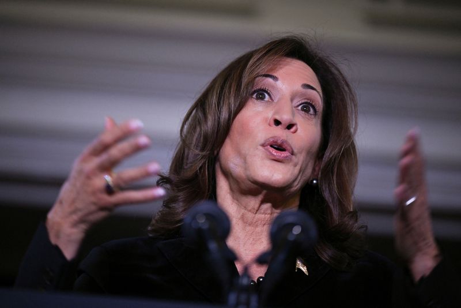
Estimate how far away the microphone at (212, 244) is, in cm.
308.6
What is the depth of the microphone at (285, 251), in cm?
308.5
